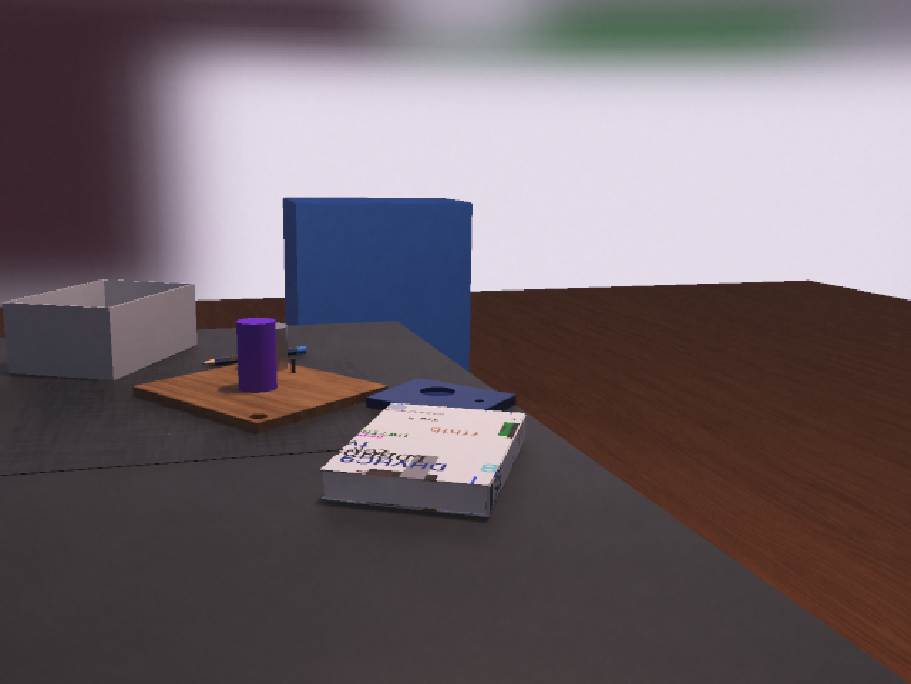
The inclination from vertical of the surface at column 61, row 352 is 0 deg.
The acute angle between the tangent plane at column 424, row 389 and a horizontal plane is 8 deg.
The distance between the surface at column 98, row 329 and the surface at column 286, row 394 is 22 centimeters.
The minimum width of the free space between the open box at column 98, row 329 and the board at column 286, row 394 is 7 centimeters.
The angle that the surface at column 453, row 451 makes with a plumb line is 90 deg.
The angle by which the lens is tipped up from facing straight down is 78 deg.
